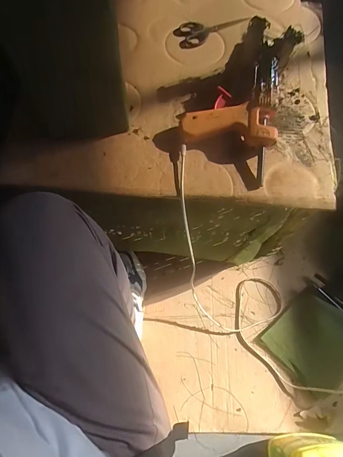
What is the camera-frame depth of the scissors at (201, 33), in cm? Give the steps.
Edges: (183, 49), (245, 17)
True size across the view ≈ 14.5 cm
Apparent size = sqrt((245 - 183)^2 + (49 - 17)^2) = 70 px
Focal length ≈ 320 px
Depth = focal length * true size / apparent size = 320 * 14.5 / 70 = 66.3 cm
